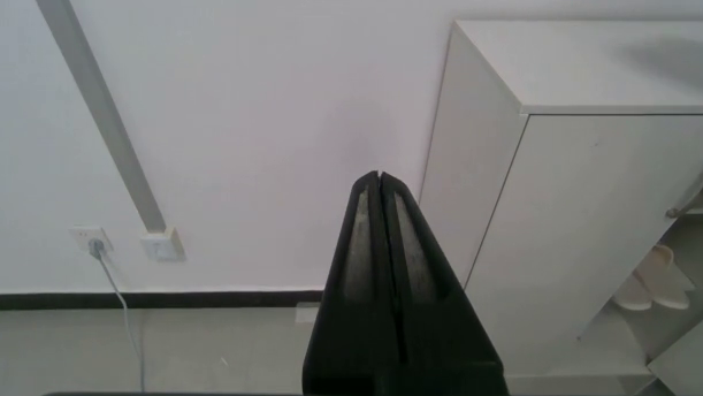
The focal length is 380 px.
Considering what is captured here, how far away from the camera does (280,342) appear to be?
38.63 inches

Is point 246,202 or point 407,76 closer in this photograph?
point 407,76

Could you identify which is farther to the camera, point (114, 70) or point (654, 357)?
point (654, 357)

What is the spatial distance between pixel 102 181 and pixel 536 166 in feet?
2.543

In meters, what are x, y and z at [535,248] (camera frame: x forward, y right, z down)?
(0.484, 0.236, 0.065)

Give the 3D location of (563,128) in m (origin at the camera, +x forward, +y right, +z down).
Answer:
(0.364, 0.204, -0.067)

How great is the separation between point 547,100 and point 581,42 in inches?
6.99

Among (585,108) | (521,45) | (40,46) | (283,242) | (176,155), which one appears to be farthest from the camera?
(283,242)

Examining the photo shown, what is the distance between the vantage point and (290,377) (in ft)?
3.029

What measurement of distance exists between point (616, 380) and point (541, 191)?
32.08 inches

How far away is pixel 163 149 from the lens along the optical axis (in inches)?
27.41

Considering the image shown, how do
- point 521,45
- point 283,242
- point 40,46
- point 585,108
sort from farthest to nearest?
point 283,242
point 40,46
point 521,45
point 585,108

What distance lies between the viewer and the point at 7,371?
3.013ft

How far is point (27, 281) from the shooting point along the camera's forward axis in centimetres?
95.0

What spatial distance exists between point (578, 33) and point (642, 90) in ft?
0.514

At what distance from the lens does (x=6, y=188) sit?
75.0cm

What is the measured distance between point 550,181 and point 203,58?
1.721 feet

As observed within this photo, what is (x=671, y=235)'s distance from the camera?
2.527 feet

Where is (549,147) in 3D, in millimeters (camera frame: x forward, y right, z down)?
(377, 197, -50)

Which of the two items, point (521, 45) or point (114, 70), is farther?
point (114, 70)

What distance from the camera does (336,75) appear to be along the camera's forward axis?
62.1 cm

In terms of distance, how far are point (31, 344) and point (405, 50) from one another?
1.159m

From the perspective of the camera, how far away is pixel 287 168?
740 mm
